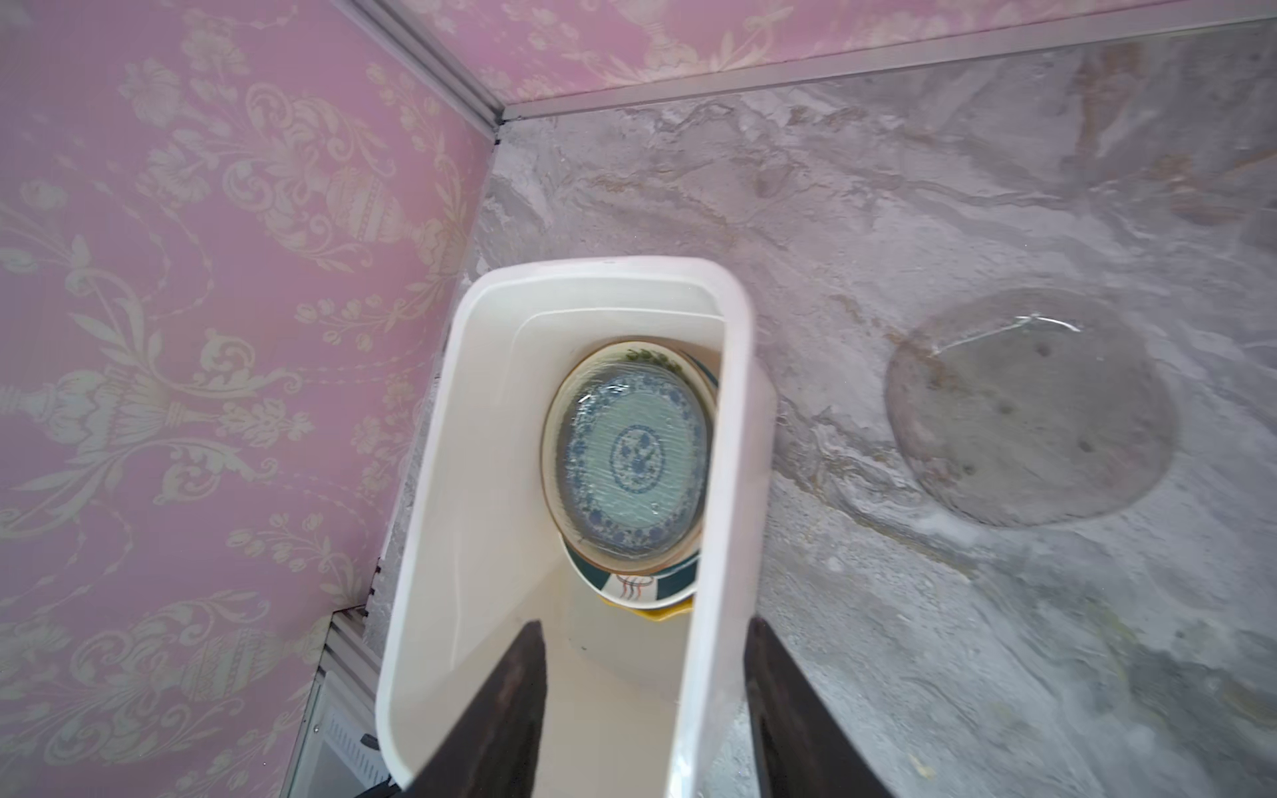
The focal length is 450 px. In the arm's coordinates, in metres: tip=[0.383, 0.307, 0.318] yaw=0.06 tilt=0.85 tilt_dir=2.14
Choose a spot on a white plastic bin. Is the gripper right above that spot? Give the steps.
White plastic bin: pixel (645, 683)
Spot straight below the gripper: (823, 544)
Gap right in the picture ≈ -0.163 m
Gap up in the picture ≈ -0.117 m
Picture right, in the arm's axes = (cos(yaw), sin(yaw)) = (cos(0.06), sin(0.06)) = (0.998, 0.060)
Picture up, in the arm's axes = (-sin(yaw), cos(yaw)) = (-0.060, 0.998)
Move = gap right * picture right + gap up * picture up = -0.163 * (0.998, 0.060) + (-0.117) * (-0.060, 0.998) = (-0.156, -0.127) m
Goal = tip + move = (0.383, 0.307) + (-0.156, -0.127) = (0.227, 0.180) m
Distance to move = sqrt((-0.156)^2 + (-0.127)^2) = 0.201 m
Lined up (within 0.02 m)? 0.201 >= 0.02, so no
